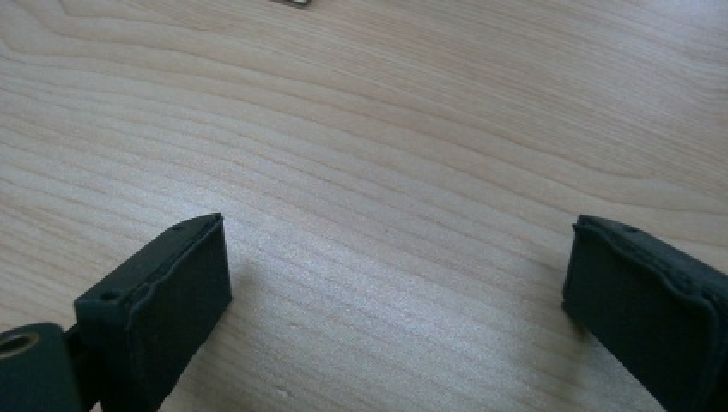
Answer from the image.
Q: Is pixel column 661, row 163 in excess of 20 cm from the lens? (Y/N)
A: N
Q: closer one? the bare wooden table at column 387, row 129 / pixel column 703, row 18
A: The bare wooden table at column 387, row 129
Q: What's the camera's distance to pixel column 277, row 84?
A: Approx. 13.2 cm
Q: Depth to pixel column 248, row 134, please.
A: Approx. 12.3 cm
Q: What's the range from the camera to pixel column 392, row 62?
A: Approx. 13.6 cm
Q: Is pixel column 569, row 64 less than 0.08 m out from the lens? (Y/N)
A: N
